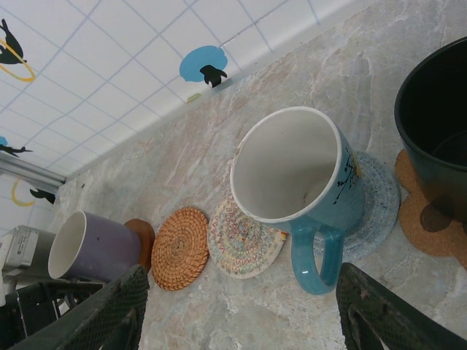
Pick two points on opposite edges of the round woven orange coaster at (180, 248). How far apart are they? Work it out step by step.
Real size ≈ 10.6 cm
Opposite edges: (180, 209), (180, 289)
Size in the image = 289 − 209 = 80 px
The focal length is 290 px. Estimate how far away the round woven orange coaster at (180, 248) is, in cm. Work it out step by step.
Depth = focal length × real size ÷ size in the image = 290 × 10.6 ÷ 80 = 38.4 cm
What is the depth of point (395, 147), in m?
0.255
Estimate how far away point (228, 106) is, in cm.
43.2
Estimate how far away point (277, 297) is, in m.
0.267
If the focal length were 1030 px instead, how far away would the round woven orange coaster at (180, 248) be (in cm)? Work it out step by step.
Depth = focal length × real size ÷ size in the image = 1030 × 10.6 ÷ 80 = 136.5 cm
